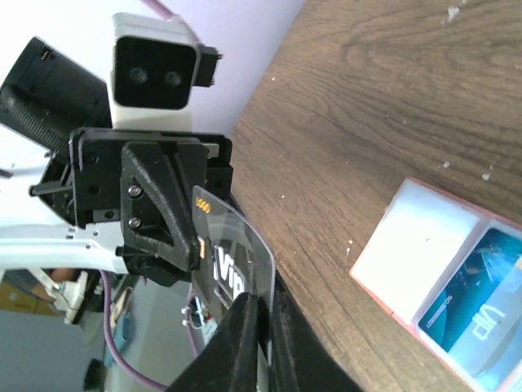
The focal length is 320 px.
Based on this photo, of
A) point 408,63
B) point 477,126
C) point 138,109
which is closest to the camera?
point 138,109

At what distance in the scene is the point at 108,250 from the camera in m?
0.388

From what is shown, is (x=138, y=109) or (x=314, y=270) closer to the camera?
(x=138, y=109)

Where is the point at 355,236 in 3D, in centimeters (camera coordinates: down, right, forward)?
(4.1, 9.4, 31.2)

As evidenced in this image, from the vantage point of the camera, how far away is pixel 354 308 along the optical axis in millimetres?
286

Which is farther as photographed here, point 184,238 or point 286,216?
point 286,216

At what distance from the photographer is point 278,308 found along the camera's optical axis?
0.266ft

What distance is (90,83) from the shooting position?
0.229 meters

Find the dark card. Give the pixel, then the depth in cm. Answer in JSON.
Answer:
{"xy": [230, 259], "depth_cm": 11.6}

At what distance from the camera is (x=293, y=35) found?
0.579 meters

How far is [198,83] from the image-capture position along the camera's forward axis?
0.183m

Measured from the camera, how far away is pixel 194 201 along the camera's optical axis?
0.152 metres

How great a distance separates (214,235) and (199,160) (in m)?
0.067

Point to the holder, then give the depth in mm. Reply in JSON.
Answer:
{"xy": [424, 246], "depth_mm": 239}

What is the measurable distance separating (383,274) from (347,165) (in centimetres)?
13.7

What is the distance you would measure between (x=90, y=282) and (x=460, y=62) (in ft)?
4.526

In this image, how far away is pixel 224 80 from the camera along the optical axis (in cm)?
66.5

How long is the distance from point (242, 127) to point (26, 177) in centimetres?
39.1

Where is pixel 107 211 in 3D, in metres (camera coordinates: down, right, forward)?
(0.010, -0.097, 0.203)
